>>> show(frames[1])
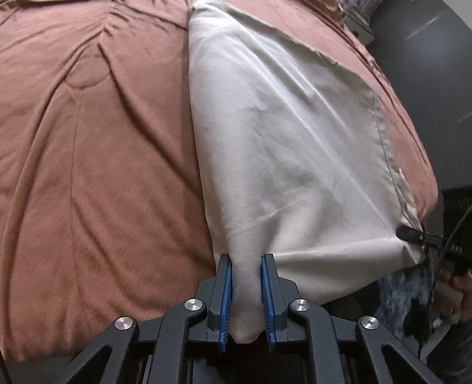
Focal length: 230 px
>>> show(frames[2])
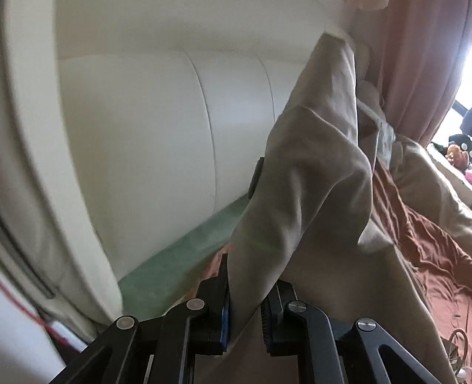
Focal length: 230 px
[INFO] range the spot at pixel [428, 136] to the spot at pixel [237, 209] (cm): 128
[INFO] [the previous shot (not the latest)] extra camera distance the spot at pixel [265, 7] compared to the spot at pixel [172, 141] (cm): 21
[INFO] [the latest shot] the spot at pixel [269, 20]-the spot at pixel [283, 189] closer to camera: spot at pixel [283, 189]
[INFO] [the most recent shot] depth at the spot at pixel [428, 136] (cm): 98
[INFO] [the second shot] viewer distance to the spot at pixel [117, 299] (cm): 32
